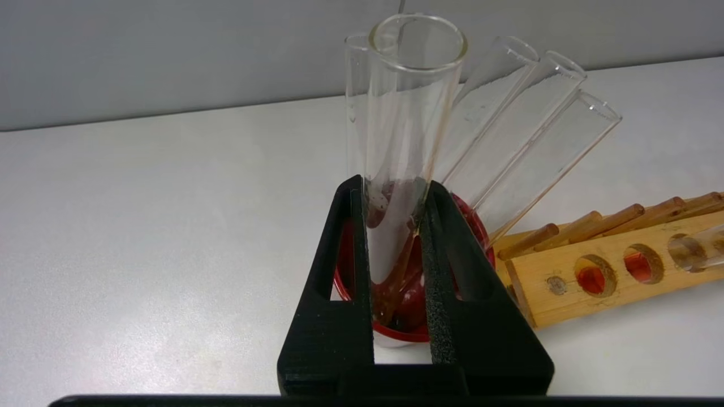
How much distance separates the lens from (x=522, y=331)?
7.3cm

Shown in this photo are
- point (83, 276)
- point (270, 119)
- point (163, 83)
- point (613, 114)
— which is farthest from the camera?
point (613, 114)

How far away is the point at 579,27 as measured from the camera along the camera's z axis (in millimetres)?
320

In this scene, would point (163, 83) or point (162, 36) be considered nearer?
point (162, 36)

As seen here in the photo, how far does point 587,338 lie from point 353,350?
26.2 cm

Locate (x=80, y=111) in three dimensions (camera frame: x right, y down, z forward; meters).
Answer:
(-0.225, -0.072, 0.292)

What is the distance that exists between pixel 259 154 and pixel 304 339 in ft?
0.835

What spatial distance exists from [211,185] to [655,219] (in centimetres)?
31.1

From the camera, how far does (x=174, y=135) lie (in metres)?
0.309

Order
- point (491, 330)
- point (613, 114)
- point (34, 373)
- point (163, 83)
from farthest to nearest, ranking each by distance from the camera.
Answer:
point (613, 114) > point (163, 83) > point (34, 373) > point (491, 330)

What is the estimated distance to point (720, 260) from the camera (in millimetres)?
197

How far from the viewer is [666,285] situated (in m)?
0.189

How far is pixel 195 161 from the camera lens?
30.1 cm

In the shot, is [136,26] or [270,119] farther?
[270,119]

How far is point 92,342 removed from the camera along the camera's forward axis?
237 mm

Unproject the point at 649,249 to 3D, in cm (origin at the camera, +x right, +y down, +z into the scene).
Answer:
(15.9, 2.6, 19.7)

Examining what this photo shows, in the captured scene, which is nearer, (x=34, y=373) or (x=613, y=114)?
(x=34, y=373)

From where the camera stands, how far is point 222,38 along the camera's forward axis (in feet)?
0.844

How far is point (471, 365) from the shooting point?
67 mm

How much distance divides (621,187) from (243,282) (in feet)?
1.083

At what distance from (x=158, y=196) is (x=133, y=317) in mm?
92

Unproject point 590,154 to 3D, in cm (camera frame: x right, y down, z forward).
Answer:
(21.5, -4.3, 33.4)

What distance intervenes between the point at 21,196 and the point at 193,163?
128 mm
